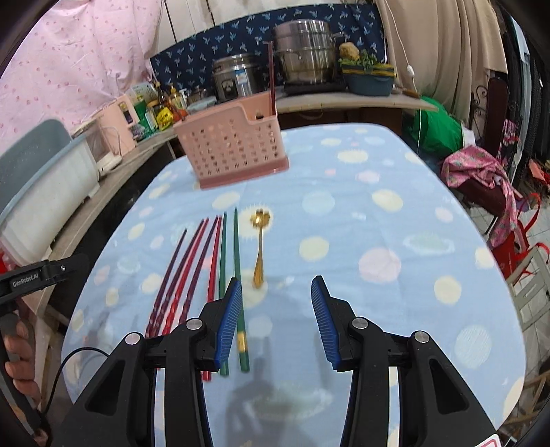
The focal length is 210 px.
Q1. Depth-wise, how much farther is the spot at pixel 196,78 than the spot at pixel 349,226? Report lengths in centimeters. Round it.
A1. around 78 cm

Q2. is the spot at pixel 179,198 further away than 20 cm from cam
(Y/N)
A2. Y

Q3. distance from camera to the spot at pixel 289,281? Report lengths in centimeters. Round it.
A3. around 23 cm

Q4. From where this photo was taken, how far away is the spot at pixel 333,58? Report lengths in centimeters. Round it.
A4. around 69 cm

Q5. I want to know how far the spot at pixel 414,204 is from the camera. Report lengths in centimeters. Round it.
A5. around 26 cm

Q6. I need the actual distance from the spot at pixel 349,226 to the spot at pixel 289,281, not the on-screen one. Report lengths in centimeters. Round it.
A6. around 10 cm

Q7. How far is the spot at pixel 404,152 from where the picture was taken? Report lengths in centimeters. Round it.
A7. around 37 cm

